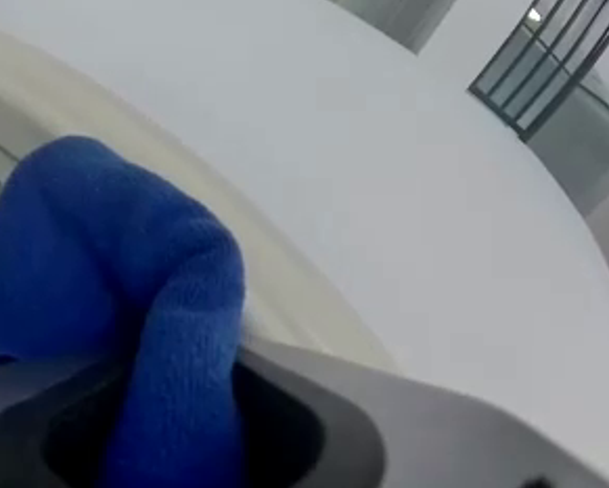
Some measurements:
Can you measure pixel (26, 252) to the cloth at pixel (130, 294) (inches)? If something is missing from the image, reply "missing".
Answer: 1.3in
